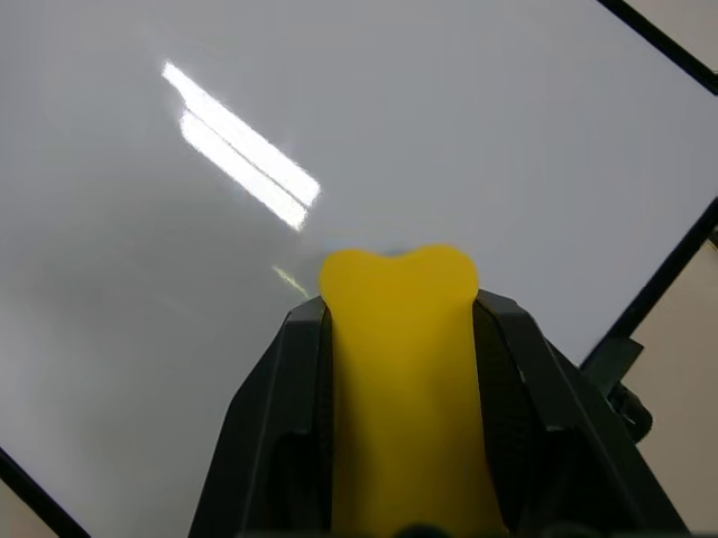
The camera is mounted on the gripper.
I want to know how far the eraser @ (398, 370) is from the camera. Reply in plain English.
In camera coordinates, the eraser @ (398, 370) has a depth of 8.6 centimetres.
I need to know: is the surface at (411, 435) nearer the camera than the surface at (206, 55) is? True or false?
true
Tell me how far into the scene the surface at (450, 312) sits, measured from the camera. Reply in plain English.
The camera is separated from the surface at (450, 312) by 9.0 centimetres.
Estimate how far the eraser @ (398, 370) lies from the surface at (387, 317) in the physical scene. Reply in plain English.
Measured in 3D, the distance from the surface at (387, 317) to the eraser @ (398, 370) is 1.1 centimetres.
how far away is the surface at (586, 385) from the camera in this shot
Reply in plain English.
Looking through the camera, the surface at (586, 385) is about 6.6 centimetres away.
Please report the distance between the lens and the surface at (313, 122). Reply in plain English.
The estimated depth of the surface at (313, 122) from the camera is 14.7 centimetres.
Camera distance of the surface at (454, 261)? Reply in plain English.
Looking through the camera, the surface at (454, 261) is about 9.5 centimetres away.
